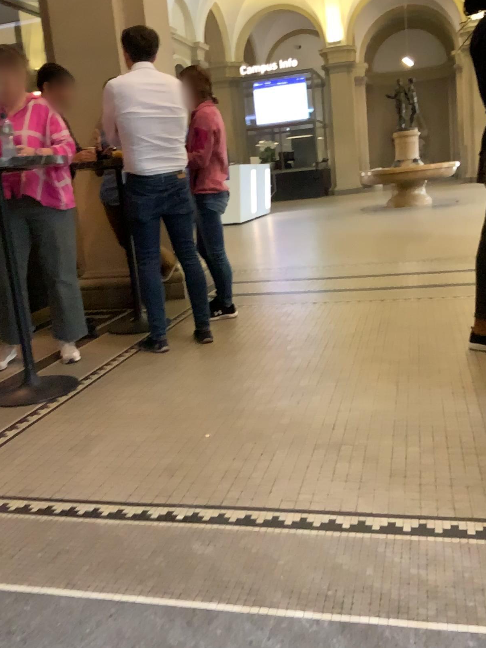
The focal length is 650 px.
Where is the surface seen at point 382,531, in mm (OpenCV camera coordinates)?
(365, 545, 1710)

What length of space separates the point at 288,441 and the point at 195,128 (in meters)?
2.38

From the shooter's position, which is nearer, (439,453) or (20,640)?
(20,640)

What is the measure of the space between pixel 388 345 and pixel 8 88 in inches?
95.1

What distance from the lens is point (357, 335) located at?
3.61m

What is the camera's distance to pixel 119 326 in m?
4.40

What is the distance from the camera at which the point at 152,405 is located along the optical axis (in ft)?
9.41

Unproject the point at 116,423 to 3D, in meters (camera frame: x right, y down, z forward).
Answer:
(-0.52, 0.41, 2.69)

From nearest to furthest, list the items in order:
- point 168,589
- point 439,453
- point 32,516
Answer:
point 168,589, point 32,516, point 439,453

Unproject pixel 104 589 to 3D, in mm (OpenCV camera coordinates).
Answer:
(-334, 640, 1587)

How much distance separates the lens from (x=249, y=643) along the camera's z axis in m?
1.35

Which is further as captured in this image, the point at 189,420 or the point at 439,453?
the point at 189,420

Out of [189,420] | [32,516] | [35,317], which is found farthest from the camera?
[35,317]

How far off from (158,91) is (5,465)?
211cm

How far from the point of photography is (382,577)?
1524mm

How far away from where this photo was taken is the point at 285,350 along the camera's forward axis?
3.49 meters

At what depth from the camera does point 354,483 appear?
198cm

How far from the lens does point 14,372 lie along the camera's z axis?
137 inches

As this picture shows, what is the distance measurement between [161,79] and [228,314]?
164 centimetres

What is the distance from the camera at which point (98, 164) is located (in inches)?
160

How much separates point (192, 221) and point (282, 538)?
8.11ft

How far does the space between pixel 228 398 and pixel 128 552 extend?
3.85 feet
